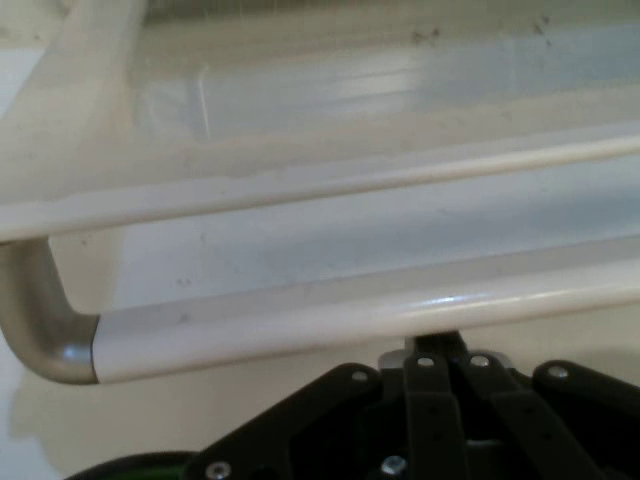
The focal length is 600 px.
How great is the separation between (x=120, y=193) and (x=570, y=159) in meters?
0.117

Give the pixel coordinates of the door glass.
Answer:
(400, 241)

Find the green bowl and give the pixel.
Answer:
(141,468)

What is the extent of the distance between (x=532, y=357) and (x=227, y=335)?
169mm

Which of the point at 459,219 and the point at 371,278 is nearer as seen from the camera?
the point at 371,278

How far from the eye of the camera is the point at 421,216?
12.73 inches

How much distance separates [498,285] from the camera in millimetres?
178

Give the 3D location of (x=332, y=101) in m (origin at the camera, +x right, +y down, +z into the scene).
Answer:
(0.007, -0.081, 0.356)

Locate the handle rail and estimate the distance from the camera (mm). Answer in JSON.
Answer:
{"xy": [350, 320], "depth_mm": 178}

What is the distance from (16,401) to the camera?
0.932 ft

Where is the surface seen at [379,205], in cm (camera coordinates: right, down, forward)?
(3.2, -1.8, 32.7)

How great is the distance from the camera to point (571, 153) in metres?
0.157

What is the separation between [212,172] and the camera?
0.161 meters

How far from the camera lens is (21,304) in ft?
0.568

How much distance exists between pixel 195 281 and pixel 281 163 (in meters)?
0.163

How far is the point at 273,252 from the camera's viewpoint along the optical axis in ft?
1.036

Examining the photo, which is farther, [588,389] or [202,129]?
[202,129]

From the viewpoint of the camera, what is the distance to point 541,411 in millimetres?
110

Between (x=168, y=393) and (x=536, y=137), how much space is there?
203mm

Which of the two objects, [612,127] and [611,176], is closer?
[612,127]
